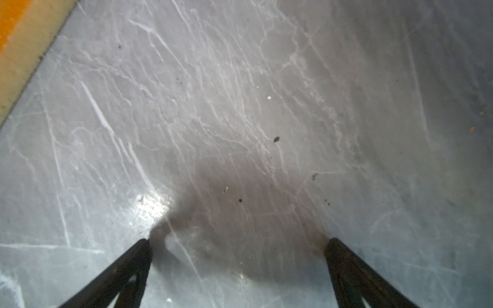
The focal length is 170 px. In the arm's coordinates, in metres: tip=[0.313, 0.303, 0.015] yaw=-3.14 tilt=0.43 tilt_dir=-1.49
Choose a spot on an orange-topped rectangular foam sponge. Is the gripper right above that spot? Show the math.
Orange-topped rectangular foam sponge: at (41, 26)
Where the gripper would land: (238, 243)
Error right in the picture ≈ -0.097 m
Error up in the picture ≈ 0.108 m
Picture right, in the arm's axes = (cos(yaw), sin(yaw)) = (cos(-3.14), sin(-3.14)) = (-1.000, -0.002)
Picture up, in the arm's axes = (-sin(yaw), cos(yaw)) = (0.002, -1.000)
Move = error right × picture right + error up × picture up = -0.097 × (-1.000, -0.002) + 0.108 × (0.002, -1.000) = (0.097, -0.108) m
Target = tip + move = (0.313, 0.303) + (0.097, -0.108) = (0.410, 0.195) m
Length of the move = √(0.097² + (-0.108)²) = 0.145 m
Lined up (within 0.02 m)? 0.145 ≥ 0.02, so no
